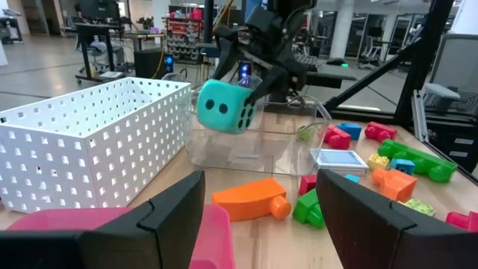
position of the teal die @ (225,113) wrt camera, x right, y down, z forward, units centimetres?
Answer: [-2.5, -3.8, 38.7]
